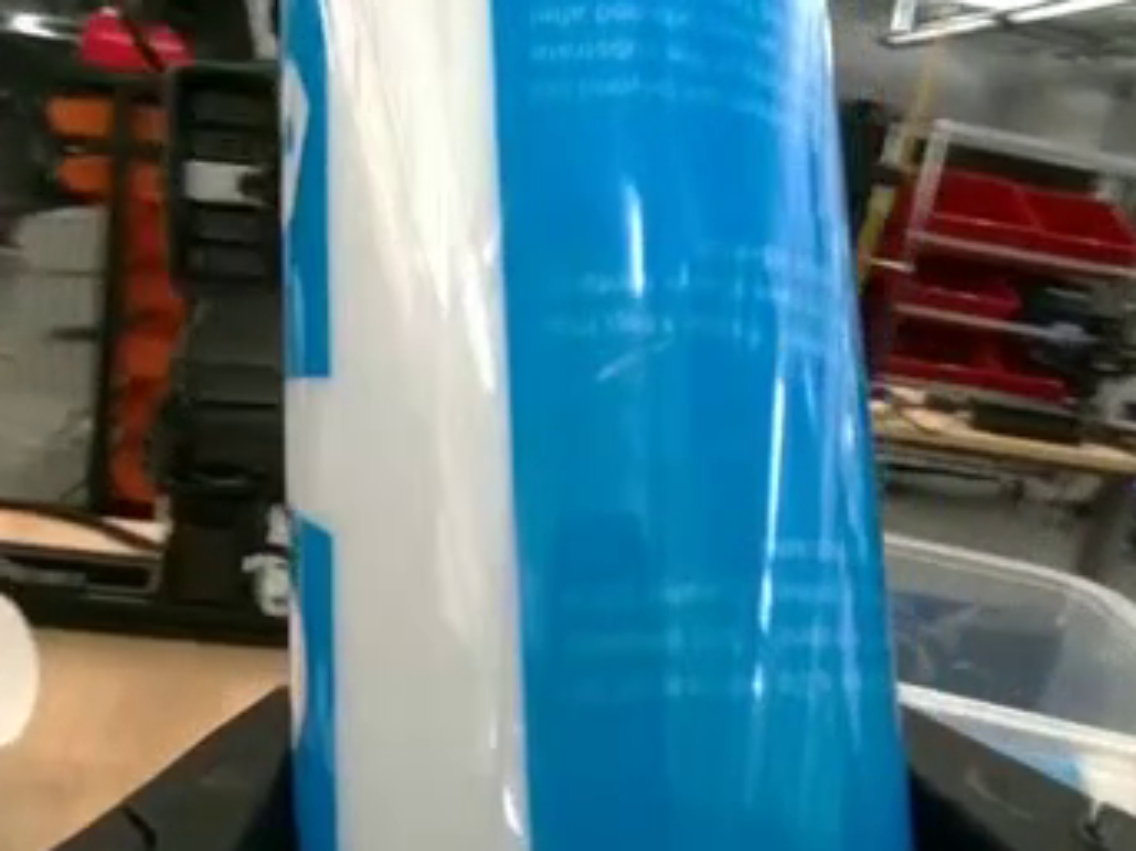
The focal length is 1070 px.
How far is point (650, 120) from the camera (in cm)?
7.4
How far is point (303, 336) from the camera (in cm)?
8.0
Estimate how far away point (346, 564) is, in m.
0.075
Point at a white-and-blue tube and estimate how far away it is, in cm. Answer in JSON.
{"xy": [604, 809], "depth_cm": 6.8}
